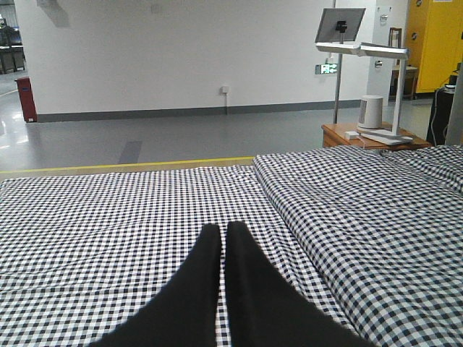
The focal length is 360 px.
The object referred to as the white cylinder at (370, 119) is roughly 0.178 m long.
